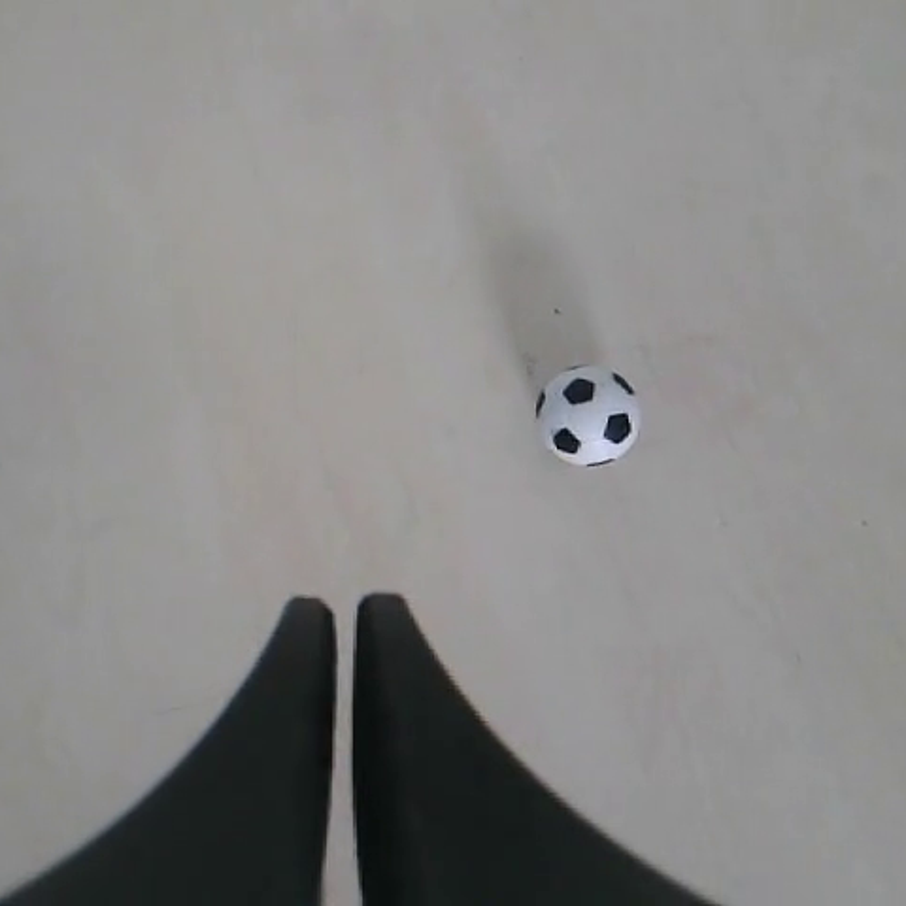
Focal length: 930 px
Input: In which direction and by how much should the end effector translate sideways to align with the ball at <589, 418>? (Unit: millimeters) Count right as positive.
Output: +83
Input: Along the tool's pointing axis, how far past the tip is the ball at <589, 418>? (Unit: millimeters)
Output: 188
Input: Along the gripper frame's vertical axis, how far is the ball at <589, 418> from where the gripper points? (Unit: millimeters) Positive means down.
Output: +38
